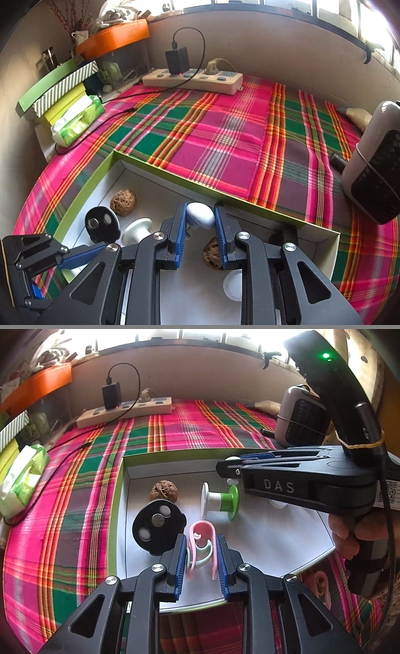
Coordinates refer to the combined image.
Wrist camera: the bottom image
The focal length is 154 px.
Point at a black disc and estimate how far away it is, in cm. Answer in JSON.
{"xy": [159, 523], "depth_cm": 11.3}
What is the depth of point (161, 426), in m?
0.26
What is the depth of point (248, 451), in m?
0.17
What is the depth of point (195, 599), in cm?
10.0
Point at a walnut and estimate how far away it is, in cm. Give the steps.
Pixel: (164, 491)
Endpoints: (151, 490), (178, 491)
Span in pixels = √((178 - 151)² + (491 - 490)²) = 27 px
True span ≈ 2.5 cm
Depth = focal length · true span / span in pixels = 154 · 2.5 / 27 = 14.3 cm
